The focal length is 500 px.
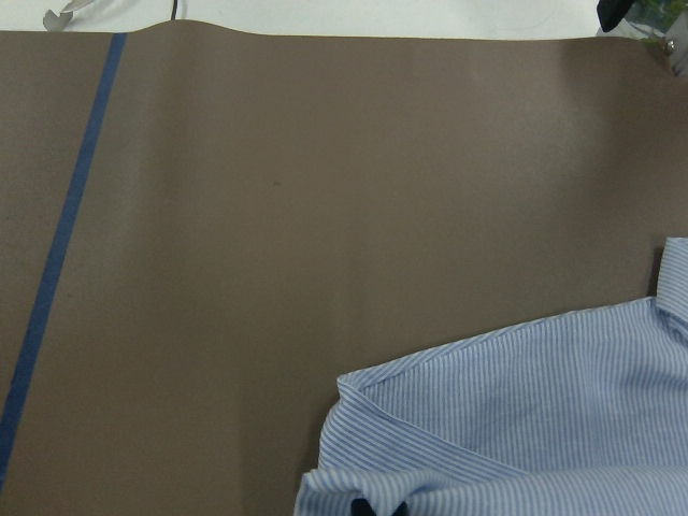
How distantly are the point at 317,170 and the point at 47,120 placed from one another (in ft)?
0.579

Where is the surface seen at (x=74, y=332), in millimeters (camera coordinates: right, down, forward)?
(-143, 38, 266)

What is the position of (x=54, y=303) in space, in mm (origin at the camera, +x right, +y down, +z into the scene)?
(-158, 23, 272)

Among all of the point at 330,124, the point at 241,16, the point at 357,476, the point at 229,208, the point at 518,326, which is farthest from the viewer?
the point at 241,16

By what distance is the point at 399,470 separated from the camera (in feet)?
0.753

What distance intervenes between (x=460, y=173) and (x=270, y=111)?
0.126 meters

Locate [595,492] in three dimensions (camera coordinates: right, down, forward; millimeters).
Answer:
(100, 93, 199)

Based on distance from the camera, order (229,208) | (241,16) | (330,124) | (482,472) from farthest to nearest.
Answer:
1. (241,16)
2. (330,124)
3. (229,208)
4. (482,472)

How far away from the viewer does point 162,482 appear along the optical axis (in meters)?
0.238

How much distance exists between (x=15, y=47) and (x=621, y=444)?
1.449 feet

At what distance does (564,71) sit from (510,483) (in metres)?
0.261

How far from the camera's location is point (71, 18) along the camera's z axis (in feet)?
1.605

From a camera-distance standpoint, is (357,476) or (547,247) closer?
(357,476)

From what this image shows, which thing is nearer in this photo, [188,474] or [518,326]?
[188,474]

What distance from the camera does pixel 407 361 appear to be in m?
0.257

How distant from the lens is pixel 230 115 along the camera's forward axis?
31.7cm

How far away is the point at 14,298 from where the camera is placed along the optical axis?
27.3cm

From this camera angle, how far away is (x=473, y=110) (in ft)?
1.040

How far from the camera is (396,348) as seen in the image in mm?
262

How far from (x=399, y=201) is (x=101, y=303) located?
0.176 metres

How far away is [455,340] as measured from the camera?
0.864 feet

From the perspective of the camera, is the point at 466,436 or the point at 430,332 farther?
the point at 430,332

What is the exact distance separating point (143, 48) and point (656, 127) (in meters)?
0.336
